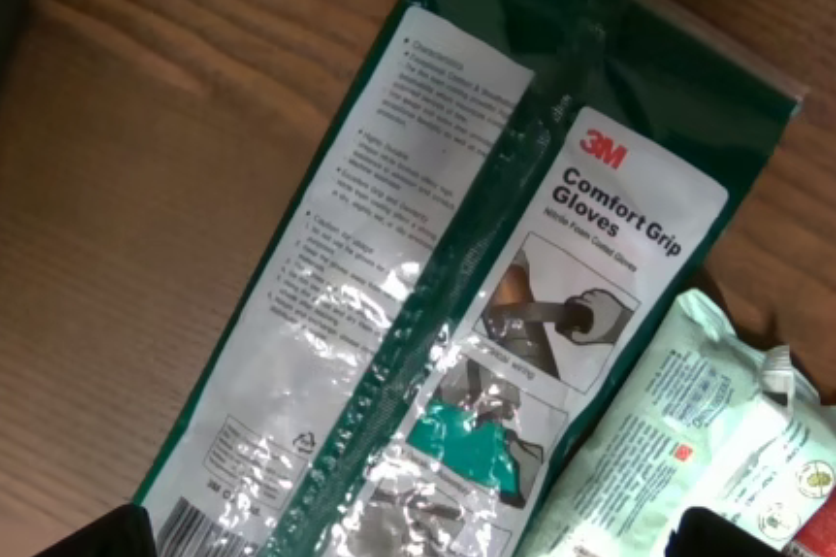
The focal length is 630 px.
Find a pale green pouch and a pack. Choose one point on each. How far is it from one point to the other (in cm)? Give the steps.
Pale green pouch: pixel (718, 437), depth ≈ 21.3 cm
Pack: pixel (546, 150), depth ≈ 21.2 cm
Gap in the image plane ≈ 11.3 cm
Depth gap = 21.3 - 21.2 = 0.1 cm
Total distance = √(gap in the image plane² + depth gap²) = √(11.3² + 0.1²) = 11.3 cm
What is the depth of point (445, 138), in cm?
21.5
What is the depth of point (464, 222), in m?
0.214
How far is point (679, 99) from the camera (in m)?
0.214
